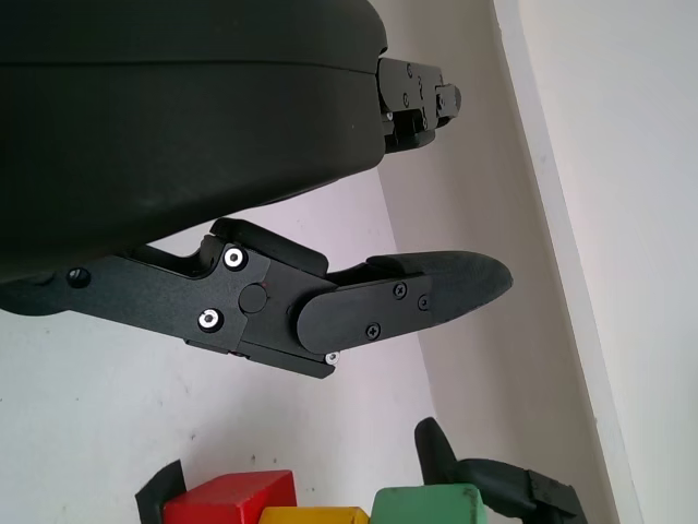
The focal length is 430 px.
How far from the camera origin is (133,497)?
5.63 inches

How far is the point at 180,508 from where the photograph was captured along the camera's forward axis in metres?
0.146

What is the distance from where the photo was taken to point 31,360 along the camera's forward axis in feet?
0.412

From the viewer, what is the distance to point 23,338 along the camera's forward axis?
0.125 metres
